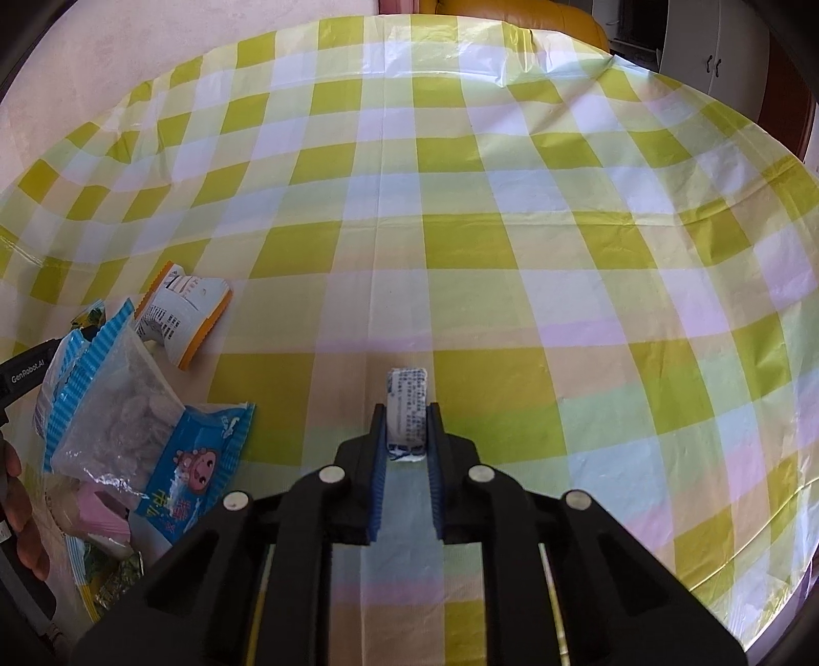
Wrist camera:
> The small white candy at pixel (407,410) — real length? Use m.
roughly 0.035 meters
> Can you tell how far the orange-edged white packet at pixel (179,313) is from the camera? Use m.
roughly 0.140 meters
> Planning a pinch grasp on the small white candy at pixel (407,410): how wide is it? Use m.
roughly 0.014 meters
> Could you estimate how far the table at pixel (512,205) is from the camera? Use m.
roughly 0.209 meters
